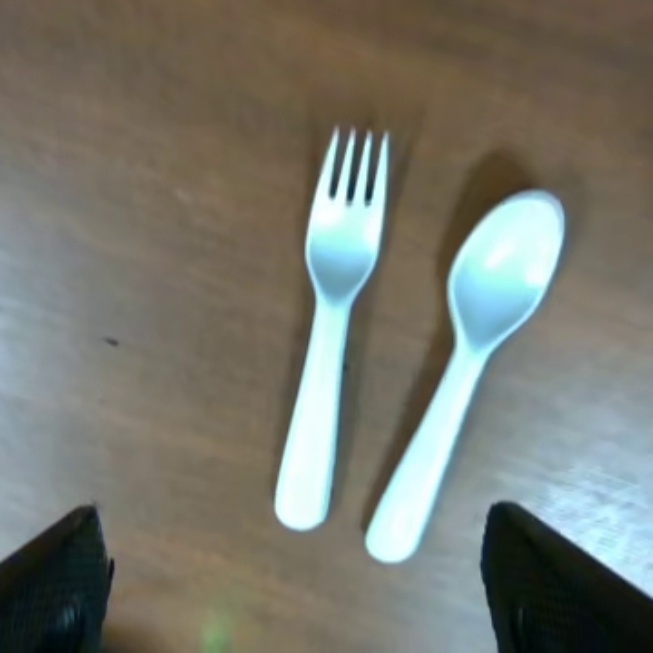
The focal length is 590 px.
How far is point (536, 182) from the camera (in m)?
0.20
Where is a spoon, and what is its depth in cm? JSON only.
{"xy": [510, 251], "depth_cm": 20.1}
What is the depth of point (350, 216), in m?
0.21
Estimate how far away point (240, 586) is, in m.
0.27
